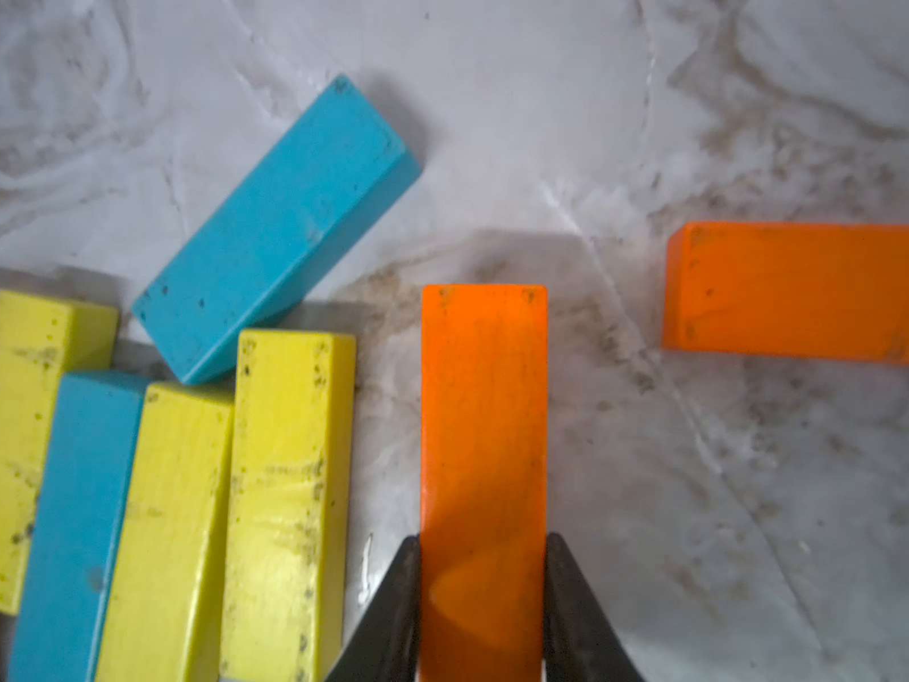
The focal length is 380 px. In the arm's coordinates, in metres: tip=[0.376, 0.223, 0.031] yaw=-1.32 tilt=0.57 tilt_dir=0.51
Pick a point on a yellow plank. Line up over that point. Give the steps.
Yellow plank: at (294, 473)
Going straight down, the gripper lands at: (486, 556)
Gap right in the picture ~ -0.054 m
Gap up in the picture ~ 0.016 m
Picture right, in the arm's axes = (cos(yaw), sin(yaw)) = (cos(-1.32), sin(-1.32)) = (0.248, -0.969)
Picture up, in the arm's axes = (-sin(yaw), cos(yaw)) = (0.969, 0.248)
Move = gap right * picture right + gap up * picture up = -0.054 * (0.248, -0.969) + 0.016 * (0.969, 0.248) = (0.002, 0.056) m
New position = tip + move = (0.376, 0.223) + (0.002, 0.056) = (0.378, 0.279) m
Length of the move = sqrt(0.002**2 + 0.056**2) = 0.056 m
Lined up already (within 0.02 m)? 0.056 >= 0.02, so no
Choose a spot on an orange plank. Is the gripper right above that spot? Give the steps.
Orange plank: at (484, 413)
Going straight down, the gripper lands at: (486, 556)
Gap right in the picture ~ 0.000 m
Gap up in the picture ~ 0.034 m
Picture right, in the arm's axes = (cos(yaw), sin(yaw)) = (cos(-1.32), sin(-1.32)) = (0.248, -0.969)
Picture up, in the arm's axes = (-sin(yaw), cos(yaw)) = (0.969, 0.248)
Move = gap right * picture right + gap up * picture up = 0.000 * (0.248, -0.969) + 0.034 * (0.969, 0.248) = (0.033, 0.008) m
New position = tip + move = (0.376, 0.223) + (0.033, 0.008) = (0.409, 0.231) m
Length of the move = sqrt(0.033**2 + 0.008**2) = 0.034 m
Lined up (within 0.02 m)? 0.034 >= 0.02, so no
